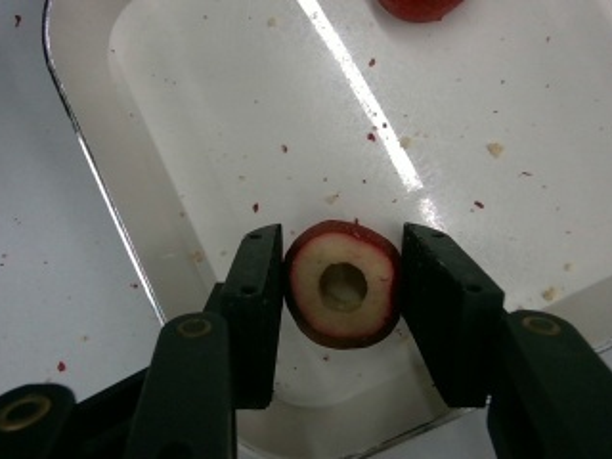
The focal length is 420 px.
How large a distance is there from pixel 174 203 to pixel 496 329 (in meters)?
0.091

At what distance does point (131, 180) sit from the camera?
11.5cm

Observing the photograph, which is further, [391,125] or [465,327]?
[391,125]

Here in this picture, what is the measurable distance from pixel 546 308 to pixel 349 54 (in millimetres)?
86

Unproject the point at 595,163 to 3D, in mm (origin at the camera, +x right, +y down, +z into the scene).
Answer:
(75, -17, 107)

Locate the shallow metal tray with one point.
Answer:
[83,134]

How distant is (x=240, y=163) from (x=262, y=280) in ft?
0.185

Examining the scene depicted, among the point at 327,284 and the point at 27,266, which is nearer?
the point at 327,284

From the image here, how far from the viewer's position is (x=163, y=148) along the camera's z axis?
0.401ft

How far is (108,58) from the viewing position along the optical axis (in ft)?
0.411

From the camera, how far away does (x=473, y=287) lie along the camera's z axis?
0.213ft

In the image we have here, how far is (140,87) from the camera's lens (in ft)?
0.407

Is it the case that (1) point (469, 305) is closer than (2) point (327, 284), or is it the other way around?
(1) point (469, 305)

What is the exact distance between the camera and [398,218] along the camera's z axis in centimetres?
11.2

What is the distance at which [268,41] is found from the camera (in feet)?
0.391

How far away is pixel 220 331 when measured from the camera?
0.201ft

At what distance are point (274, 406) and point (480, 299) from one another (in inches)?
2.82

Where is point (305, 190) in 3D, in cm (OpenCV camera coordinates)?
(0.0, -1.1, 11.6)
